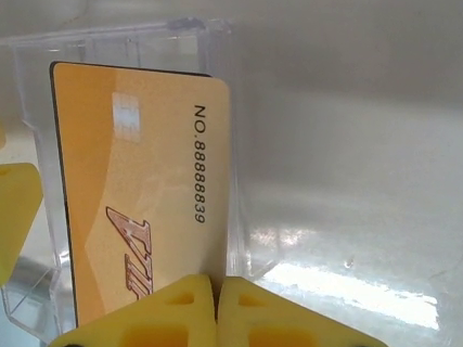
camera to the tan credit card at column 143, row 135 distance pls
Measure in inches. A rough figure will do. 4 inches
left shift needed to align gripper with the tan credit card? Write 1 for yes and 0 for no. 1
